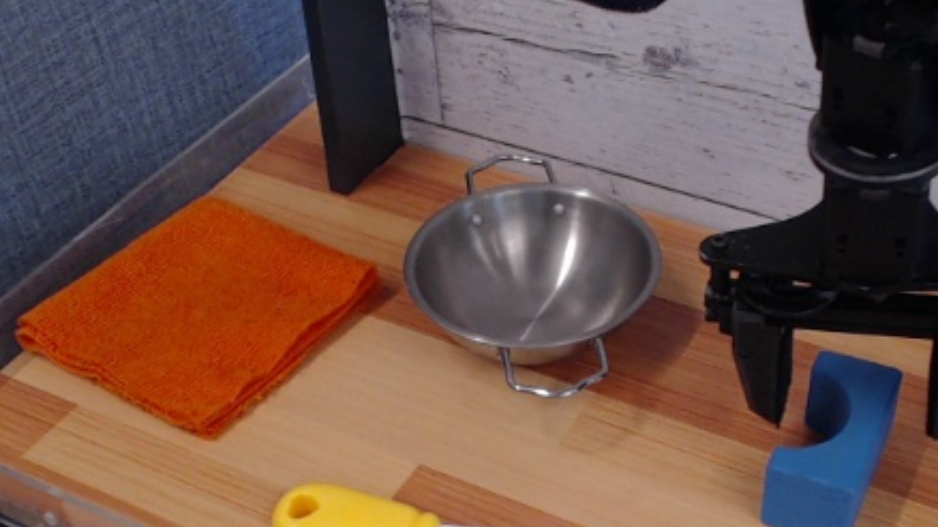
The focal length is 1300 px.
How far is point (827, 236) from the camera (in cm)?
37.5
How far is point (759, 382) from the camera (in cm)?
42.1
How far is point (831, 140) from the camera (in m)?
0.357
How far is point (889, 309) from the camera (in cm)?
40.1
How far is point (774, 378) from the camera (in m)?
0.418
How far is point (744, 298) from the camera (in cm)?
40.5
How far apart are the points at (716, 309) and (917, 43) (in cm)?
11.4
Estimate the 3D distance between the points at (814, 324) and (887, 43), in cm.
10.5
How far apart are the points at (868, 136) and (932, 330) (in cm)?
7.9
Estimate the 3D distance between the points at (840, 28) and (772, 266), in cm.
8.1
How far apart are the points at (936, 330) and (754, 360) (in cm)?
5.6
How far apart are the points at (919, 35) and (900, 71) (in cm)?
1.1
